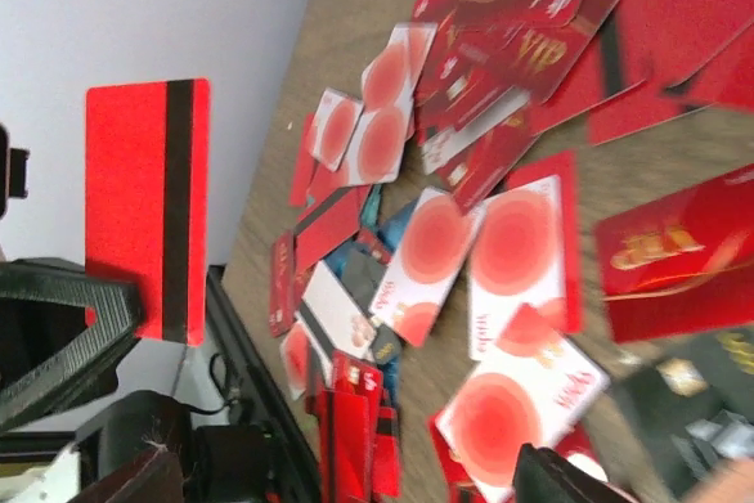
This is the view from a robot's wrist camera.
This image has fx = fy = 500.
In the gripper's camera frame, the direction toward the red card located at (x=146, y=129) is up.
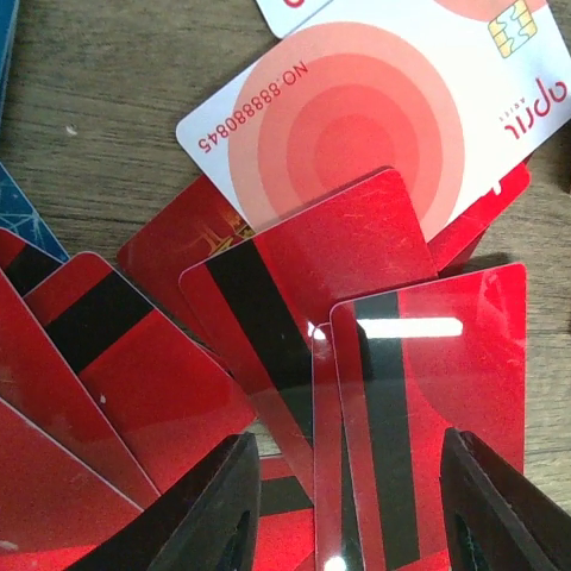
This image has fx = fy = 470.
In the gripper's camera frame, the direction toward the paler red card located at (x=8, y=353) is up.
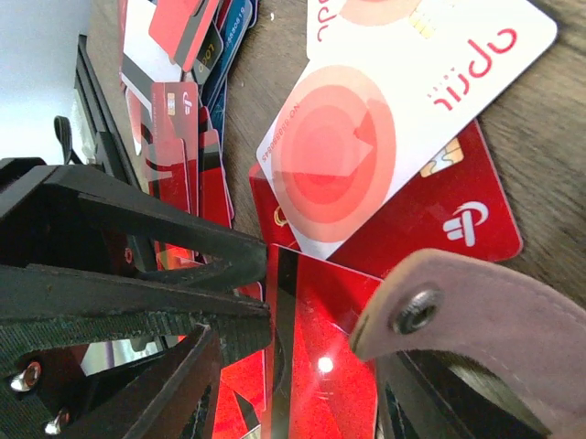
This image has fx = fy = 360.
In the gripper's camera frame, the direction toward the red credit card located at (x=452, y=209) is up.
